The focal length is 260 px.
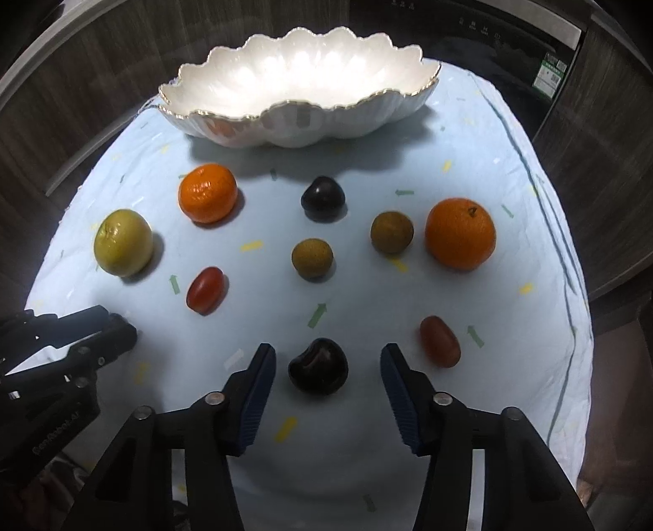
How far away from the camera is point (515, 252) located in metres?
0.15

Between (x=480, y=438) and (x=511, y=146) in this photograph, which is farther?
(x=511, y=146)

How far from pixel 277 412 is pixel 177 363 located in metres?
0.07

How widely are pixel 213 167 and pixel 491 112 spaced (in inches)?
13.29

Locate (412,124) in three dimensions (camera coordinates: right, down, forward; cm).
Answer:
(8.7, -14.5, 22.4)

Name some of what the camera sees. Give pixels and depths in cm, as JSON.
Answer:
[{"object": "pale blue cloth", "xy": [369, 430], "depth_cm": 10.9}, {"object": "bowl", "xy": [299, 117], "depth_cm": 14.0}]

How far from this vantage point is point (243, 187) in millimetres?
188

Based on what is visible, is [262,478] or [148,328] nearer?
[262,478]

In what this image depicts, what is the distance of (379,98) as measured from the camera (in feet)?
0.45

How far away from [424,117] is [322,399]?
0.28 meters

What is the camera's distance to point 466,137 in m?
0.22

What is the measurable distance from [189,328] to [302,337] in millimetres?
70

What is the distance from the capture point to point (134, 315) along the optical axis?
0.459 feet

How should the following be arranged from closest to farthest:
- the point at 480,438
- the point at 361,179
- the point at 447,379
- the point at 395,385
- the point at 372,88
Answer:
1. the point at 480,438
2. the point at 395,385
3. the point at 447,379
4. the point at 361,179
5. the point at 372,88

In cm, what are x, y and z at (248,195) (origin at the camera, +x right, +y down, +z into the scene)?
(-5.9, -5.3, 18.4)

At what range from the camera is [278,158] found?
0.664 ft

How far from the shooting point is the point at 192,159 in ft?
0.69

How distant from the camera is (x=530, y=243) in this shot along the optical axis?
0.507ft
